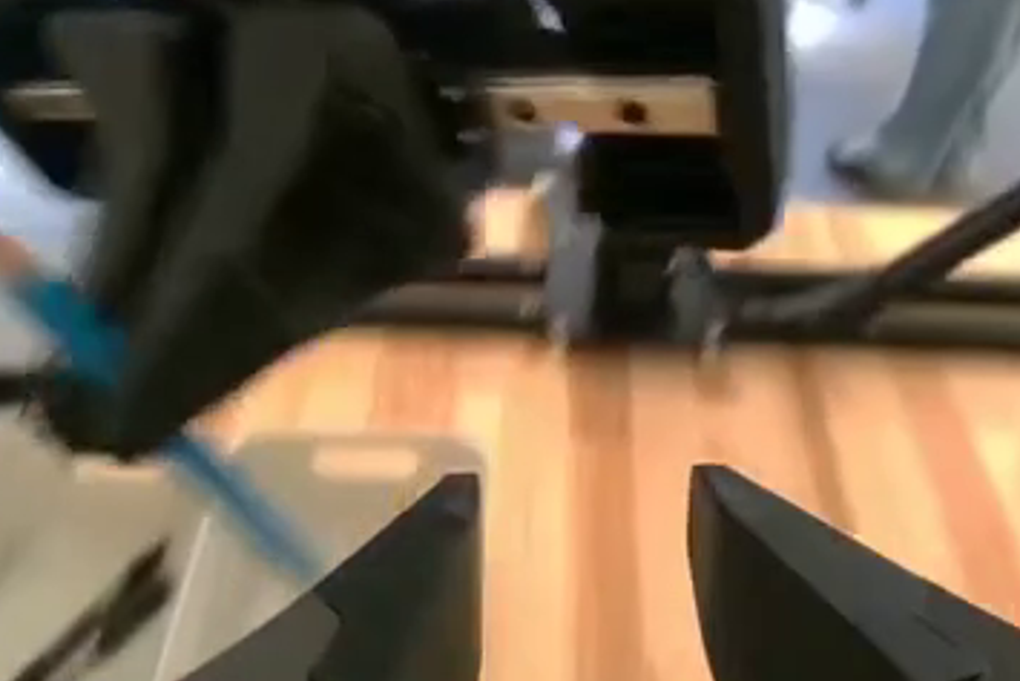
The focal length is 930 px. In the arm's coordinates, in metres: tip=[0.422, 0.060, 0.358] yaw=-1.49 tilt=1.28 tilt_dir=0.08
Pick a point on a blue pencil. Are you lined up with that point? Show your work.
Blue pencil: at (93, 343)
Going straight down, the gripper lands: below the picture
Error right in the picture ~ -0.074 m
Error up in the picture ~ 0.041 m
Picture right, in the arm's axes = (cos(yaw), sin(yaw)) = (cos(-1.49), sin(-1.49)) = (0.081, -0.997)
Picture up, in the arm's axes = (-sin(yaw), cos(yaw)) = (0.997, 0.081)
Move = error right * picture right + error up * picture up = -0.074 * (0.081, -0.997) + 0.041 * (0.997, 0.081) = (0.035, 0.077) m
Goal = tip + move = (0.422, 0.060) + (0.035, 0.077) = (0.457, 0.137) m
Length of the move = sqrt(0.035**2 + 0.077**2) = 0.085 m
Lined up (within 0.02 m)? 0.085 >= 0.02, so no
